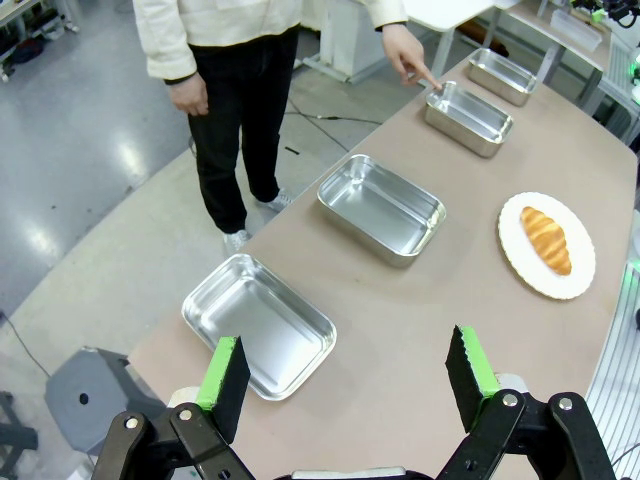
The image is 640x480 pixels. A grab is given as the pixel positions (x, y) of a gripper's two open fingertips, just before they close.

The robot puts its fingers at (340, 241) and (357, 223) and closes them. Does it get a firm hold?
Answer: Yes

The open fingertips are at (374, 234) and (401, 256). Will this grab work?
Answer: No

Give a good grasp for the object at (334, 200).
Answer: [[404, 241], [432, 262]]

